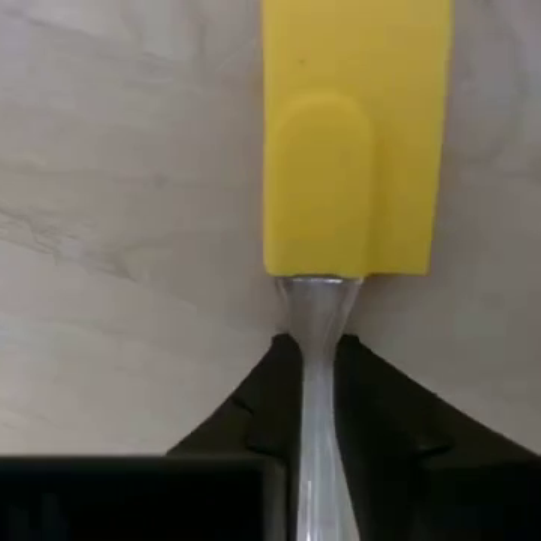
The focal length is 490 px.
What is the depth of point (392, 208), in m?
0.082
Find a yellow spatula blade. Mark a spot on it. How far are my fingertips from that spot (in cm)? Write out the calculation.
Where the fingertips would meet: at (311, 356), depth ≈ 10.9 cm
Yellow spatula blade: at (355, 51), depth ≈ 7.5 cm
Forward = object depth - fingertip depth = 7.5 - 10.9 = -3.4 cm
Right of the fingertips ≈ 0.4 cm
Down from the fingertips ≈ -5.3 cm
Distance = sqrt(forward^2 + right^2 + down^2) = sqrt((-3.4)^2 + 0.4^2 + (-5.3)^2) = 6.3 cm
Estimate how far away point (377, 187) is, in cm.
8.1
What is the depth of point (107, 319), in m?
0.104
